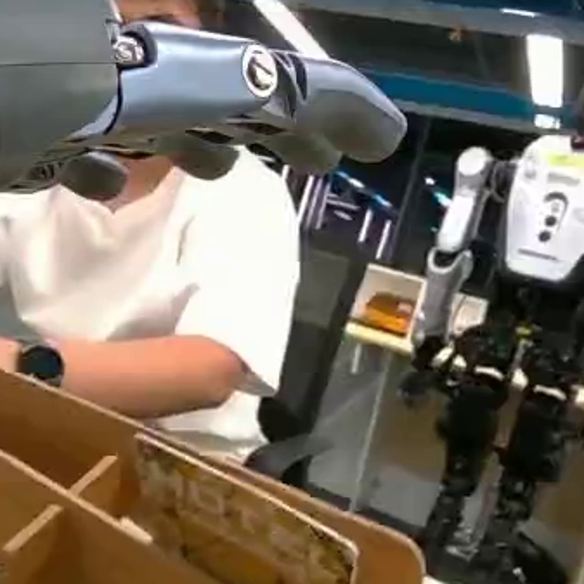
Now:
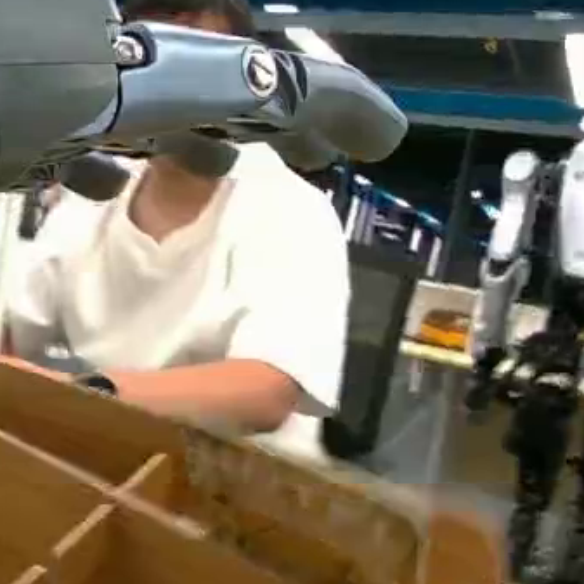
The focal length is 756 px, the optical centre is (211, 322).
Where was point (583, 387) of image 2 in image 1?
[515, 379]
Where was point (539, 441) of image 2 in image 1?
[470, 428]
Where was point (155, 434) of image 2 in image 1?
[107, 435]
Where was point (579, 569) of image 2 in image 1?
[497, 552]
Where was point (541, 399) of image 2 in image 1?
[476, 388]
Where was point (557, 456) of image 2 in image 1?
[485, 443]
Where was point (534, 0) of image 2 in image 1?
out of view
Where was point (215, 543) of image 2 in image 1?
[160, 551]
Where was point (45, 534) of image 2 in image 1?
out of view
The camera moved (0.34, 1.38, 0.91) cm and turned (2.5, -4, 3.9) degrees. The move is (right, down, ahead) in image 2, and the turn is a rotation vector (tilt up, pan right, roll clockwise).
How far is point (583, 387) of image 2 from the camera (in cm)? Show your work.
Match in image 1: (515, 379)
Lens distortion: small
With the camera's turn undone = (515, 379) rotated by (-2.5, 4, -3.9) degrees = (584, 391)
Parallax in y = 391 − 387 = 4 px, too small to triangulate
Depth ≈ 194.4 cm
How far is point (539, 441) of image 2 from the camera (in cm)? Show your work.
Match in image 1: (470, 428)
Lens distortion: small
With the camera's turn undone = (470, 428) rotated by (-2.5, 4, -3.9) degrees = (541, 445)
Parallax in y = 445 − 441 = 4 px, too small to triangulate
Depth ≈ 199.1 cm
